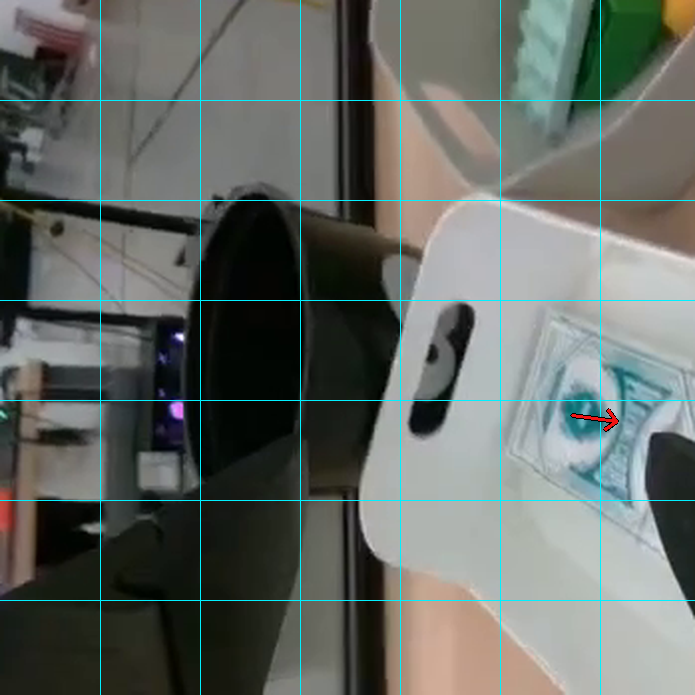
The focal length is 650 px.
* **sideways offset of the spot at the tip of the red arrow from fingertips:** right: 7 cm
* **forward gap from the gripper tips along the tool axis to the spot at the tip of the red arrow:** 12 cm
